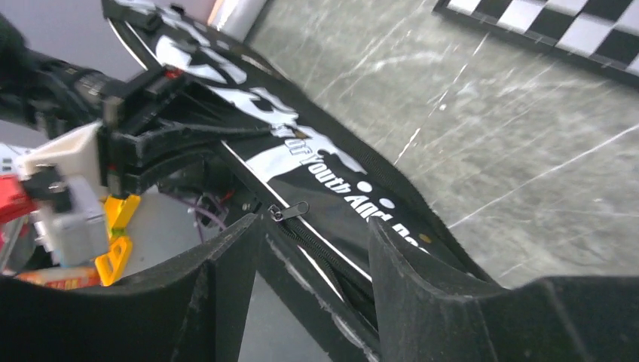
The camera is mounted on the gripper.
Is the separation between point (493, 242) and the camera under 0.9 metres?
Yes
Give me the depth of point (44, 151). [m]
0.186
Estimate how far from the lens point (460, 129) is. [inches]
16.8
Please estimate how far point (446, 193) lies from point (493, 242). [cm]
8.1
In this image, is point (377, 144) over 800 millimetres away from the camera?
No
